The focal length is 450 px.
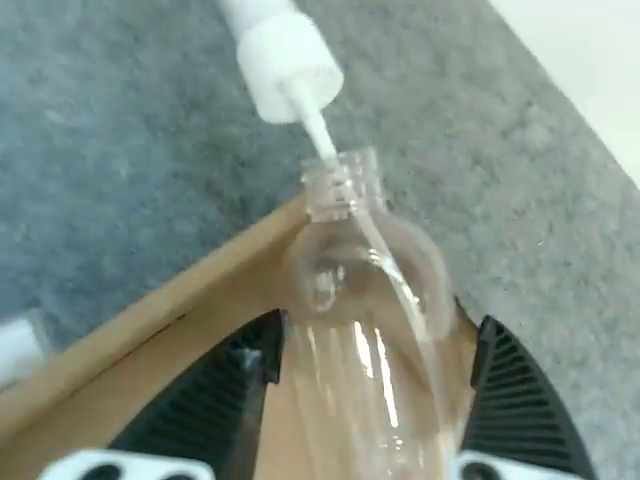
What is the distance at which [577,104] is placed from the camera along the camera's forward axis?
0.215 metres

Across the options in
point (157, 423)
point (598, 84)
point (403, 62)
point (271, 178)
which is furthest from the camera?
point (598, 84)

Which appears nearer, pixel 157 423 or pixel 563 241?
pixel 157 423

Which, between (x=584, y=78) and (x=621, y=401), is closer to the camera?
(x=621, y=401)

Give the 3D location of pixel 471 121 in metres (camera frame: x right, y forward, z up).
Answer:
(0.058, 0.188, 0.050)

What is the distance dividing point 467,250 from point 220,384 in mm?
113

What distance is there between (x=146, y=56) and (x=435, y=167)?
110 millimetres

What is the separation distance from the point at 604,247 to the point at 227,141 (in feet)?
0.549

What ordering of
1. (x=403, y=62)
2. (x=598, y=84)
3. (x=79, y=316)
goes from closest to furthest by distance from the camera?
1. (x=79, y=316)
2. (x=403, y=62)
3. (x=598, y=84)

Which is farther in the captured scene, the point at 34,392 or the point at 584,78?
the point at 584,78

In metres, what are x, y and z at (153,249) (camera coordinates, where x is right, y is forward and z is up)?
(-0.053, 0.136, -0.003)

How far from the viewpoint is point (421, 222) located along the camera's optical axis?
17.0cm

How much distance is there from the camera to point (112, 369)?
12.4 centimetres

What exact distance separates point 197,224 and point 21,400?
0.069m

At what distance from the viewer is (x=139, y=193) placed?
0.137m

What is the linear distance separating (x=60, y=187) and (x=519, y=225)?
6.51 inches

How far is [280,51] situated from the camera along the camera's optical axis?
0.101 metres

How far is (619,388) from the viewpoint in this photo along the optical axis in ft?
0.616

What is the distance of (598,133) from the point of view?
0.216m

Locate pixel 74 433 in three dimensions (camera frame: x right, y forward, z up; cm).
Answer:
(-6.7, 11.8, -5.0)

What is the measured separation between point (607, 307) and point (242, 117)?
170 mm

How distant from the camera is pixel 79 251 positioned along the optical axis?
0.129 m

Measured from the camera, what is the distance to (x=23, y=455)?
4.44 inches
